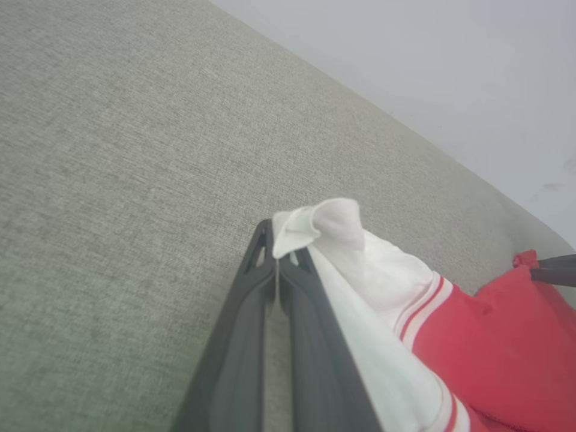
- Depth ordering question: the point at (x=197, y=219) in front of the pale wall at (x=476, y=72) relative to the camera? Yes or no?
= Yes
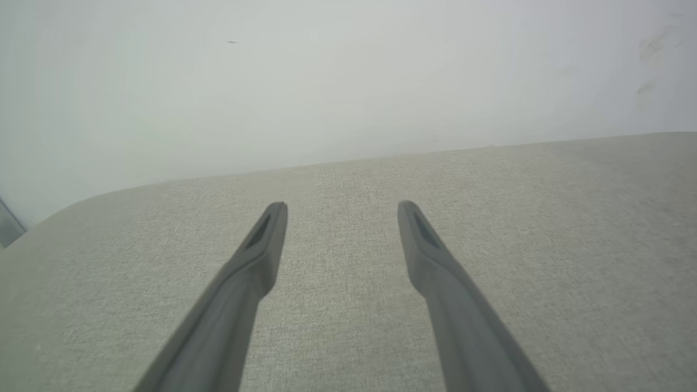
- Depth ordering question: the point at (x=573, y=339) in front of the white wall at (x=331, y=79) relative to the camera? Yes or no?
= Yes
